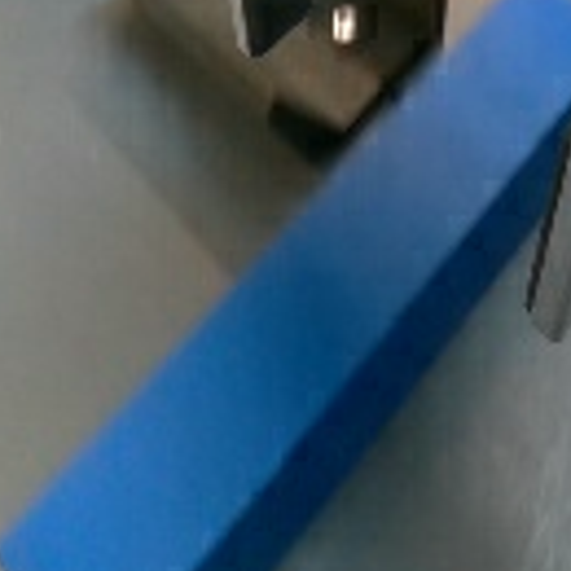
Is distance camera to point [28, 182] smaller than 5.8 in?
no
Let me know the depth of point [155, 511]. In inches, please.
6.2 in
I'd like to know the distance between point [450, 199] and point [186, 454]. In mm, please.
84 mm
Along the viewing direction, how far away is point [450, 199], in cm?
18.2 cm
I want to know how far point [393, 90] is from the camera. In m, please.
0.252 m
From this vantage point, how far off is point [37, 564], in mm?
158 mm
